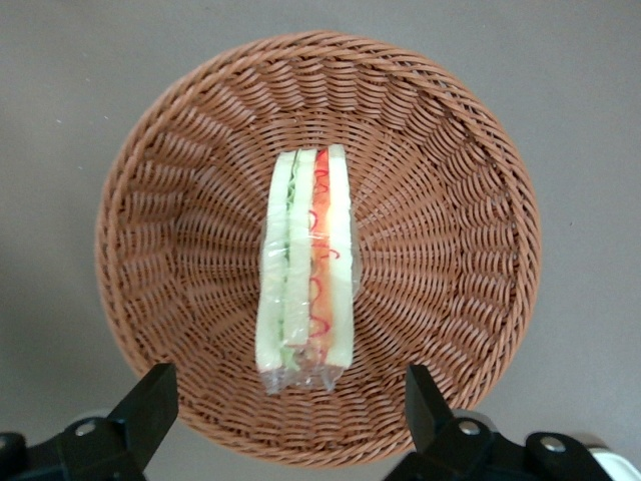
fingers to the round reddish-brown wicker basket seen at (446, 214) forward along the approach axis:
0.137 metres
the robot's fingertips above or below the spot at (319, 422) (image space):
above
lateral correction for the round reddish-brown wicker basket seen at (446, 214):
right
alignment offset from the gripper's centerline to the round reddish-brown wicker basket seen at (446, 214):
right: 0.105 metres, then up: 0.053 metres
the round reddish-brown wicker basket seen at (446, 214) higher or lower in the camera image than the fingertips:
higher
